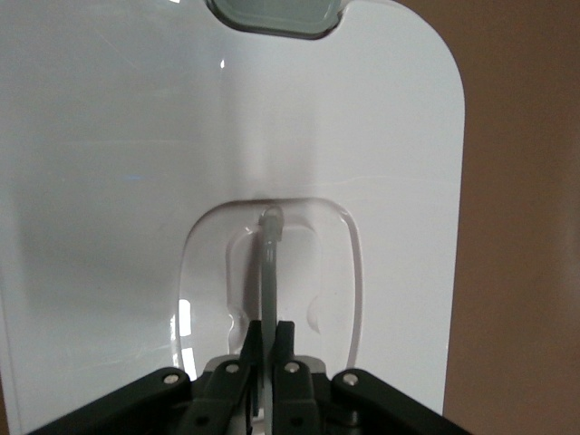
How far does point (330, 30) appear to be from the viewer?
0.18 meters

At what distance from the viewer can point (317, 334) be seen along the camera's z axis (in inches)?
8.27

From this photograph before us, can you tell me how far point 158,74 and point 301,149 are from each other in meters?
0.08

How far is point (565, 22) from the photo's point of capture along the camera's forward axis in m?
0.38

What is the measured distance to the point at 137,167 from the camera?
0.17 metres

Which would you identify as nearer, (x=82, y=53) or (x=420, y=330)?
(x=82, y=53)

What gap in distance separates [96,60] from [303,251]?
136mm

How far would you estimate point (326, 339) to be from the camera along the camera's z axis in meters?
0.21

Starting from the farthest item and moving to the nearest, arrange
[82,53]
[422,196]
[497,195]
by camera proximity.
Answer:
[497,195]
[422,196]
[82,53]

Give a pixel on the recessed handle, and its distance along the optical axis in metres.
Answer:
(271, 263), 0.172 metres

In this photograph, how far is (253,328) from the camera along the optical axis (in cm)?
15.3

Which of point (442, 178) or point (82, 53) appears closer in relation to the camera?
point (82, 53)

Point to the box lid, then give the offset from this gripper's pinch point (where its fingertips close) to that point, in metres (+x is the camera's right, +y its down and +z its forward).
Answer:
(119,181), offset (-0.073, -0.081, 0.004)

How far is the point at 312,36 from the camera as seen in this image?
0.18m

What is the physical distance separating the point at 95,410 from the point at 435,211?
0.635 feet

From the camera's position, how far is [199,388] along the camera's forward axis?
11.4 centimetres

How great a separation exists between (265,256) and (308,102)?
0.08 meters

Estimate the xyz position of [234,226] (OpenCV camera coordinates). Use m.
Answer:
(-0.031, 0.002, 0.185)

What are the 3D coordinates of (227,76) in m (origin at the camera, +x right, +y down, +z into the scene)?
(-0.032, -0.070, 0.170)
